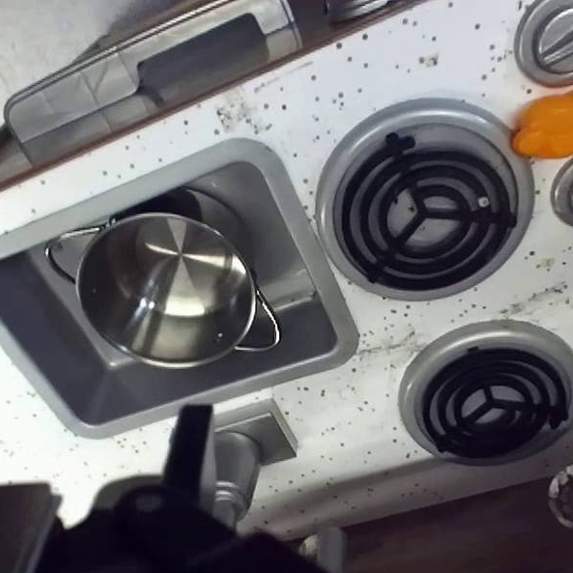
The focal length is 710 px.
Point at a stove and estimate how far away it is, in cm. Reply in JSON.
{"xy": [490, 392], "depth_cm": 51.4}
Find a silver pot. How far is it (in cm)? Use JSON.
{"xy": [168, 293], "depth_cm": 52.9}
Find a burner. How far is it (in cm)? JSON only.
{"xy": [426, 196], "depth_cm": 43.7}
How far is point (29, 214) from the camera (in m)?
0.487
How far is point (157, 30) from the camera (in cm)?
56.4
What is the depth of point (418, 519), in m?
0.594
